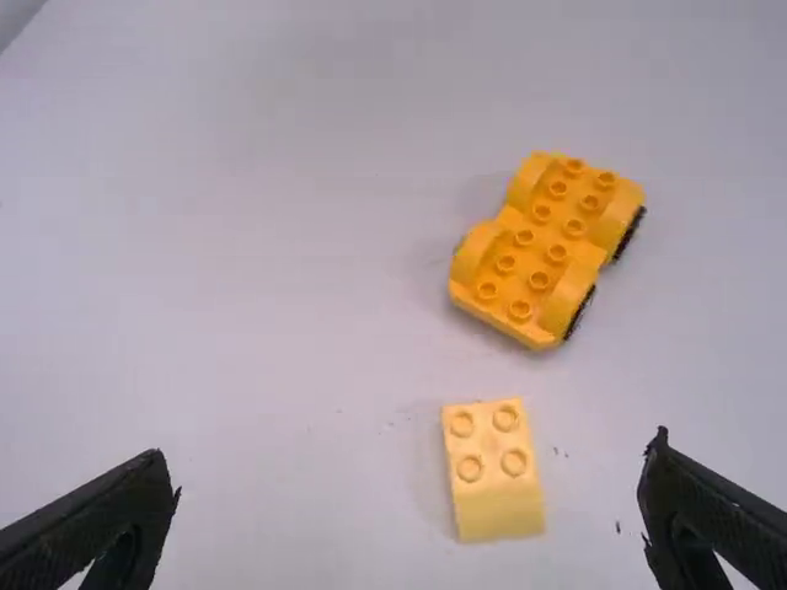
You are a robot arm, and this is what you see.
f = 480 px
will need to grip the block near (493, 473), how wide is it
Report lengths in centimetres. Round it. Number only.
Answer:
3
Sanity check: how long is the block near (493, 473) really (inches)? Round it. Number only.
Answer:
2
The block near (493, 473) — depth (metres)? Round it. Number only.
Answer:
0.17
